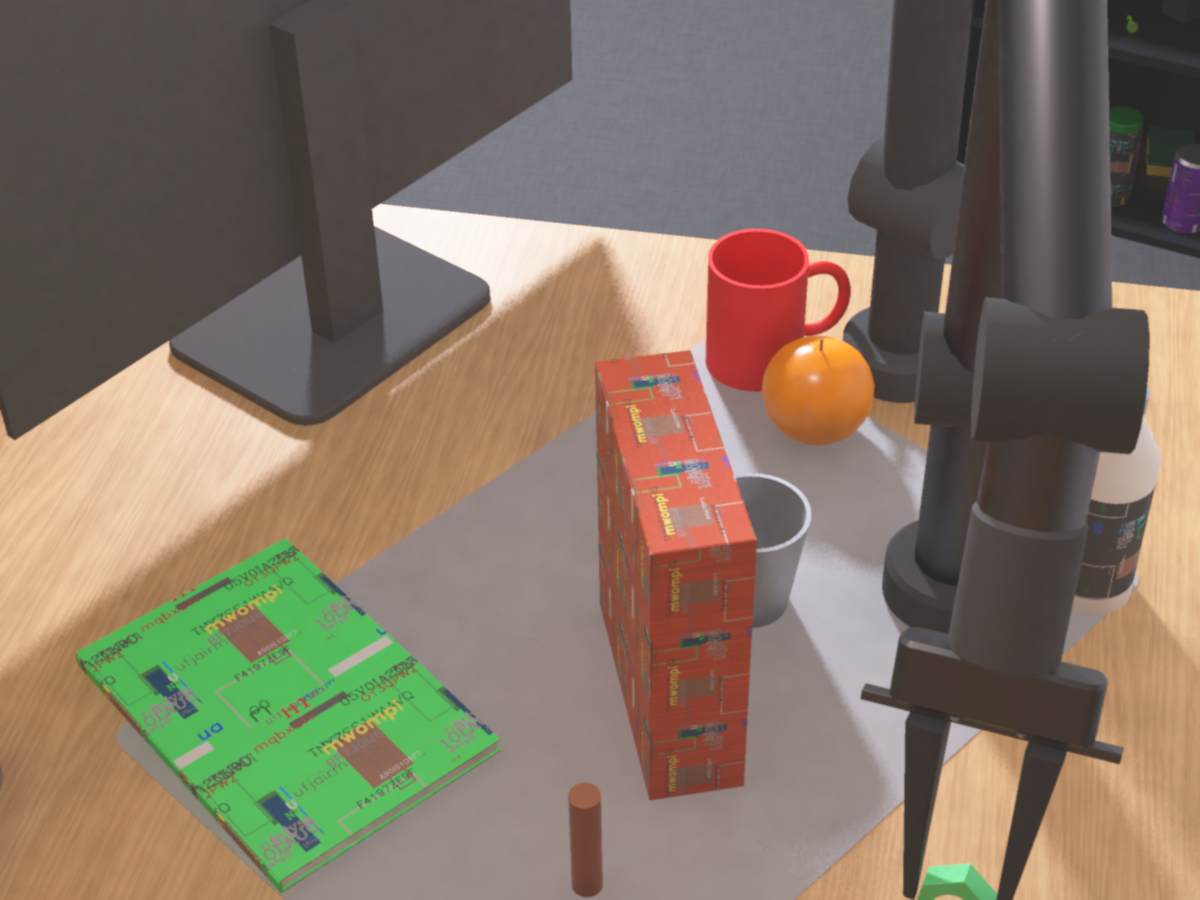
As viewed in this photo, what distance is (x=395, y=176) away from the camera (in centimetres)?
155.2

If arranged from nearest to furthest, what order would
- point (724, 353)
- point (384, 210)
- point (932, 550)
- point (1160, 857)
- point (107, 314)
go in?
point (1160, 857)
point (932, 550)
point (107, 314)
point (724, 353)
point (384, 210)

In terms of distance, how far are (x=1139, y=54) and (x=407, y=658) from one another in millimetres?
1895

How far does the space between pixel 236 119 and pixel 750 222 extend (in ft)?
5.68

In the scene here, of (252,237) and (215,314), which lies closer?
(252,237)

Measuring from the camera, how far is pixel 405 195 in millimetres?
3112

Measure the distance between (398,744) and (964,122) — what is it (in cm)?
204.5

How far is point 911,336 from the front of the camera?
1463 millimetres

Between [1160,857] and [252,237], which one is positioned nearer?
[1160,857]

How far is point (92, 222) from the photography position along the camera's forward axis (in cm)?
131.7

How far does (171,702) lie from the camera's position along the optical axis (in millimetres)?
1256

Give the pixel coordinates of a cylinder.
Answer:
(585,839)

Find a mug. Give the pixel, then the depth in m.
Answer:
[761,311], 1.448 m

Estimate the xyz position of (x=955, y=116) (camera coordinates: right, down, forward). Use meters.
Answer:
(0.243, -0.227, 1.347)

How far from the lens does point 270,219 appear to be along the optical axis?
1.46 m

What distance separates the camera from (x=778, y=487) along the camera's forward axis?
130.3cm

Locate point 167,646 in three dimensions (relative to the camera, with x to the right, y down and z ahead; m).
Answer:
(-0.283, 0.129, 1.293)

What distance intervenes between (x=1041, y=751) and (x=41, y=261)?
2.355ft

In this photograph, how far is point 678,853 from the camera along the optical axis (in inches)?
46.27
